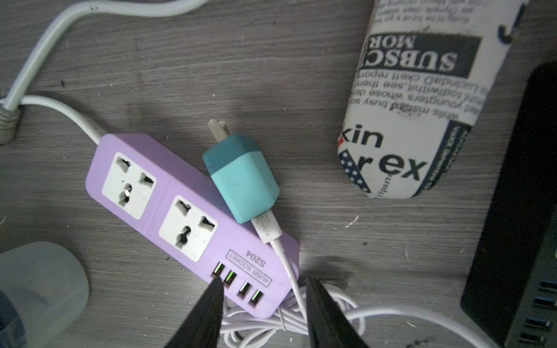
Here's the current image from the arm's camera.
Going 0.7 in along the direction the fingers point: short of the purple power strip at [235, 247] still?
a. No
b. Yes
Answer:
b
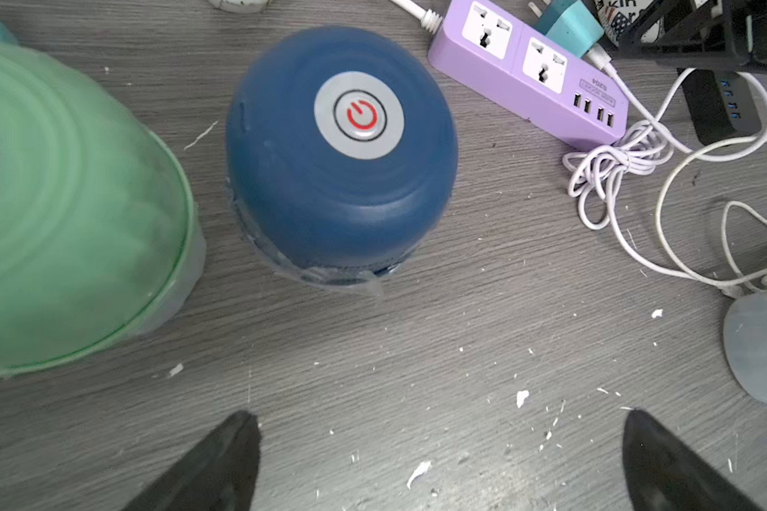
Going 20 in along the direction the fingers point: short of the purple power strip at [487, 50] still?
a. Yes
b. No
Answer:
b
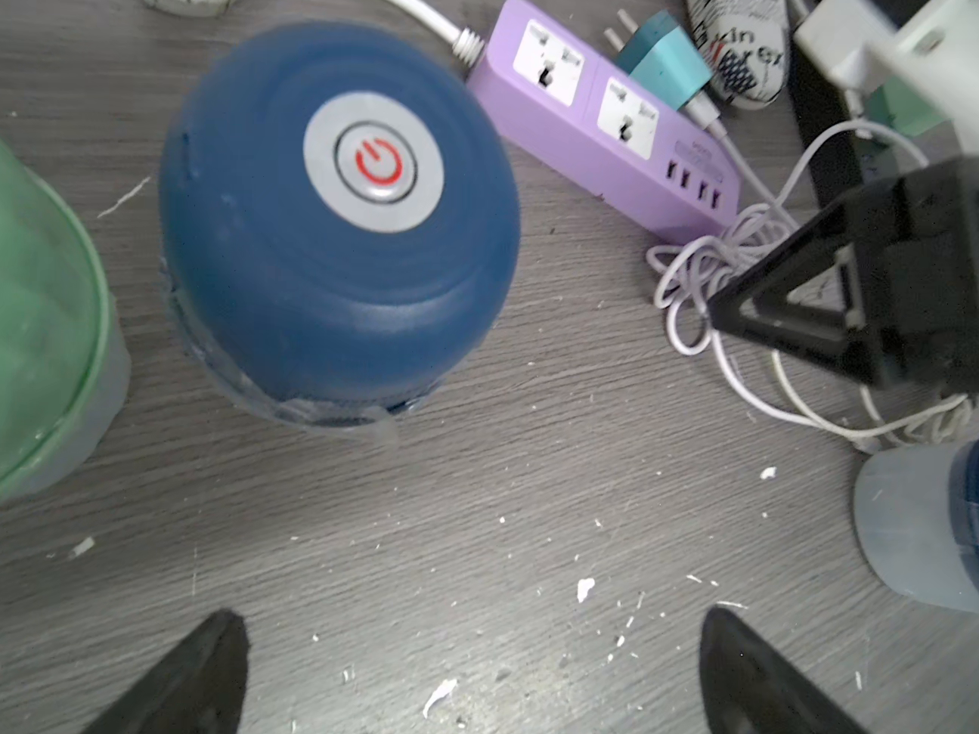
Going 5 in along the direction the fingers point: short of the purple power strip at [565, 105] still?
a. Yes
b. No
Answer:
a
